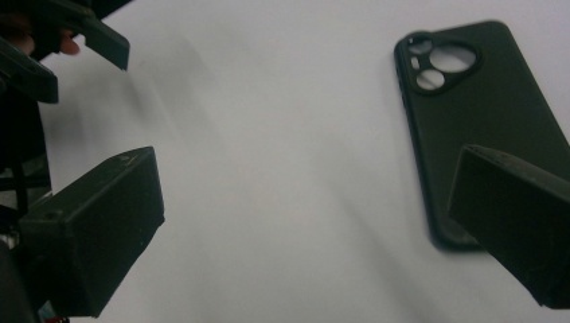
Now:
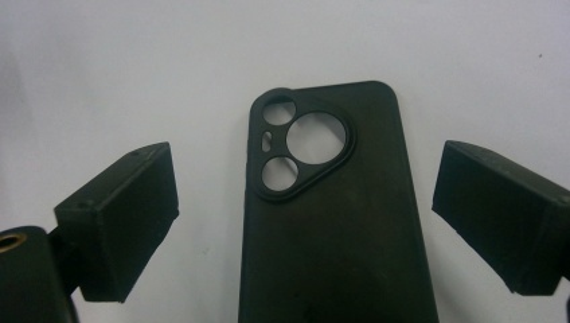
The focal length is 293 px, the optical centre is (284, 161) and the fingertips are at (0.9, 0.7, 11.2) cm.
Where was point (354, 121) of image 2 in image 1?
[479, 46]
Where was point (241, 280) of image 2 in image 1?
[414, 142]
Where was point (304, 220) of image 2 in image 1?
[454, 103]
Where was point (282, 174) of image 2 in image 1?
[432, 80]
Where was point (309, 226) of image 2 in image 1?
[459, 107]
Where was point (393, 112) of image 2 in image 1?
[509, 38]
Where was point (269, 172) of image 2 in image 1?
[421, 80]
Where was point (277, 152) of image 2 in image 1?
[425, 68]
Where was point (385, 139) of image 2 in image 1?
[506, 54]
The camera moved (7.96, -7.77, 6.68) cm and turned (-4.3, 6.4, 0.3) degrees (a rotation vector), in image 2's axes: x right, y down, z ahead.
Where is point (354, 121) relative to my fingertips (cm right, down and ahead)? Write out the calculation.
In image 1: (479, 46)
Lens distortion: small
With the camera's turn undone = (479, 46) rotated by (4.3, -6.4, -0.3) degrees = (439, 27)
Shift in y = 27 − 121 = -94 px
Pixels from centre = 27 − 161 = -134 px
Depth = (focal length × move down − pixels from centre × move ahead) / shift = (293 × (-7.77) − (-134) × 6.68) / (-94) = (-2276.61 − (-895.12)) / (-94) = -1381.49 / (-94) = 14.7 cm
Right of the camera = (x − centre x) × depth / focal length = (354 − 284) × 14.7 / 293 = 3.5 cm
Down from the camera = (y − centre y) × depth / focal length = (121 − 161) × 14.7 / 293 = -2.0 cm
Offset = (right, down, depth) − fingertips = (3.5, -2.0, 14.7) − (0.9, 0.7, 11.2) = (2.6, -2.7, 3.5) cm
Is that point where the fingertips would close? no
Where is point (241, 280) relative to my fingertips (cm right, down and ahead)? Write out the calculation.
In image 1: (414, 142)
Lens distortion: small
With the camera's turn undone = (414, 142) rotated by (4.3, -6.4, -0.3) degrees = (377, 120)
Shift in y = 120 − 280 = -160 px
Pixels from centre = 120 − 161 = -41 px
Depth = (focal length × move down − pixels from centre × move ahead) / shift = (293 × (-7.77) − (-41) × 6.68) / (-160) = (-2276.61 − (-273.88)) / (-160) = -2002.73 / (-160) = 12.5 cm
Right of the camera = (x − centre x) × depth / focal length = (241 − 284) × 12.5 / 293 = -1.8 cm
Down from the camera = (y − centre y) × depth / focal length = (280 − 161) × 12.5 / 293 = 5.1 cm
Offset = (right, down, depth) − fingertips = (-1.8, 5.1, 12.5) − (0.9, 0.7, 11.2) = (-2.7, 4.4, 1.3) cm
Is that point where the fingertips would close? no
